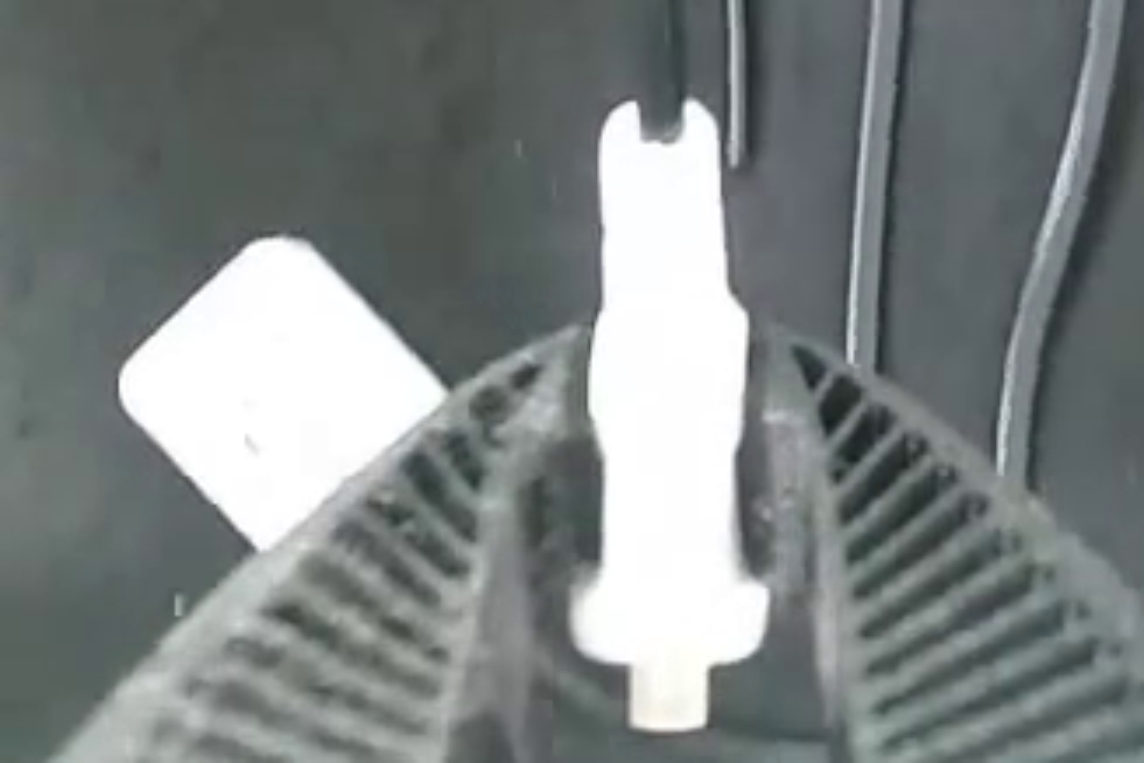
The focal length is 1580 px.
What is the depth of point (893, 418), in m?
0.118
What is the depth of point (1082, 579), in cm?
9.8
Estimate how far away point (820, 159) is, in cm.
23.1
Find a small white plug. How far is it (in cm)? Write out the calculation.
Pixel: (673, 607)
Endpoints: (669, 145), (669, 729)
Apparent size = 729 - 145 = 584 px
Actual size: about 4.8 cm
Depth = focal length * actual size / apparent size = 1580 * 4.8 / 584 = 13.0 cm
